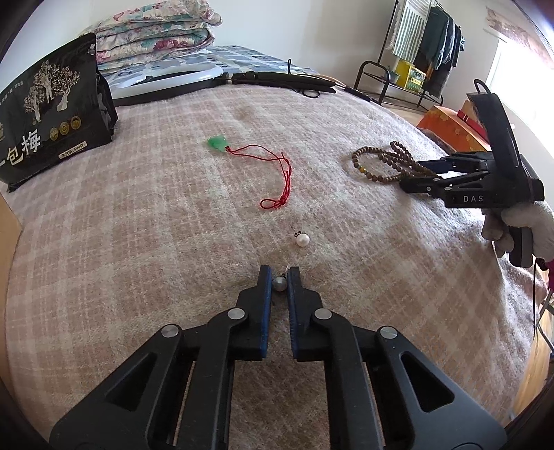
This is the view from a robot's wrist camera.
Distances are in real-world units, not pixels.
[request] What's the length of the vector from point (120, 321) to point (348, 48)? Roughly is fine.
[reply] Straight line: 2285 millimeters.
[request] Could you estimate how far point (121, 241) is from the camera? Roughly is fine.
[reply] It's roughly 117 millimeters from the lens.
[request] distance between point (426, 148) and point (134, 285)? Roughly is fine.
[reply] 436 millimeters or so.
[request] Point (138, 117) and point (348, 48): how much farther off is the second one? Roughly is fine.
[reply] Close to 1227 millimeters.
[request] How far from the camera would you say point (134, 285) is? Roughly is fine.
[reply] 102 millimeters.
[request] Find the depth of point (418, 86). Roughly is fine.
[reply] I'd say 1558 millimeters.
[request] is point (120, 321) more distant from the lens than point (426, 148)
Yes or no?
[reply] No.
